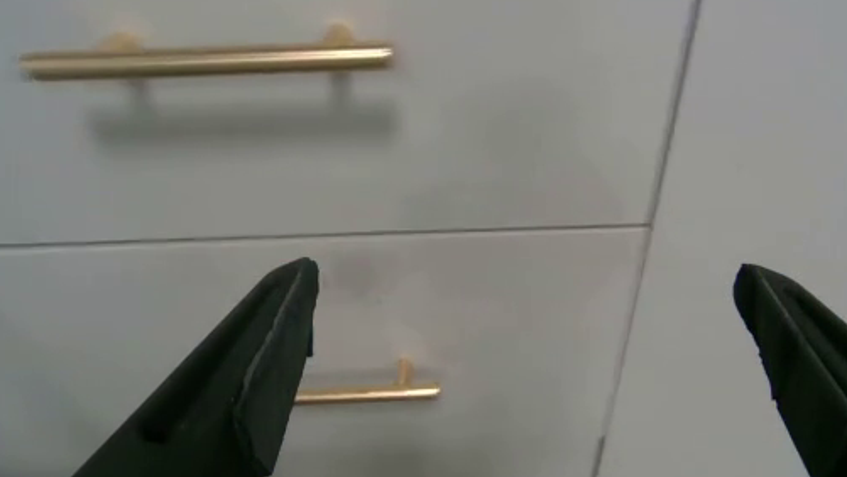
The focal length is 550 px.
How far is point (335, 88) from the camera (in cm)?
25.3
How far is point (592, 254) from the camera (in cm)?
33.9
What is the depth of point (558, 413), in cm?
46.6
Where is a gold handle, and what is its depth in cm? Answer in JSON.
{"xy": [205, 63], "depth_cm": 21.8}
